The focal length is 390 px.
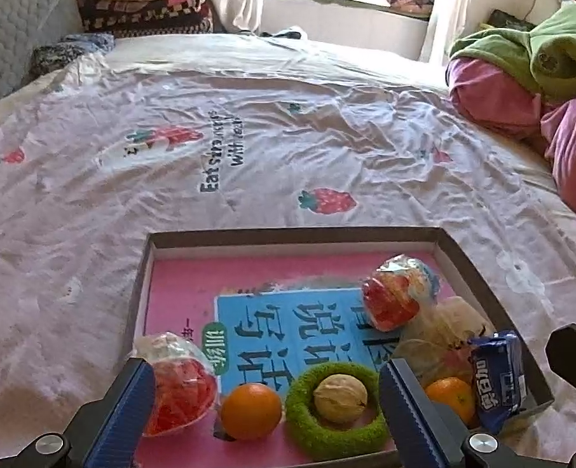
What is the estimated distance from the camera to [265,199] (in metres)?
0.47

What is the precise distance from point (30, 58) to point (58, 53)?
0.10 metres

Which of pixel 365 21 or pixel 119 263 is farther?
pixel 365 21

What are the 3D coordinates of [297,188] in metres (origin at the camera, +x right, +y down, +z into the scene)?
(0.013, -0.057, 0.494)

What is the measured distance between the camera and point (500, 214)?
0.52m

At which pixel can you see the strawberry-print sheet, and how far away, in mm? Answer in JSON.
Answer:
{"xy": [150, 156], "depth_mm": 510}

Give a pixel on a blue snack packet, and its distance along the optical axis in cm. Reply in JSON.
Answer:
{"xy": [500, 385], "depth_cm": 21.2}

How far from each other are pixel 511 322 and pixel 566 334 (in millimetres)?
208

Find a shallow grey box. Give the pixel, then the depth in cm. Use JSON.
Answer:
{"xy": [296, 236], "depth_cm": 37.6}

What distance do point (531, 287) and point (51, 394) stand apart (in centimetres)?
46.9

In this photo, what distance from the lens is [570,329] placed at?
4.16 inches

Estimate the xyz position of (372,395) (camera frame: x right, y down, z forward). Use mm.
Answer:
(58, 108, 244)

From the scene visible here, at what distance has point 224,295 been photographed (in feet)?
1.09

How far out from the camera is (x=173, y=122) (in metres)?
0.61

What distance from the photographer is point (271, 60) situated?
1.14 metres

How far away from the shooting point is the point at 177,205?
0.44 metres

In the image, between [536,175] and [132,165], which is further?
[536,175]

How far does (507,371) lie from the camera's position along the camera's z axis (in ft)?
0.69

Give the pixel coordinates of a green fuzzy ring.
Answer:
(334,439)

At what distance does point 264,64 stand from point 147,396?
3.703 ft

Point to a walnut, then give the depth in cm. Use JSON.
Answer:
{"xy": [341, 398], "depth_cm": 22.7}

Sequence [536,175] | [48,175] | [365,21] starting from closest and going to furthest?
[48,175]
[536,175]
[365,21]
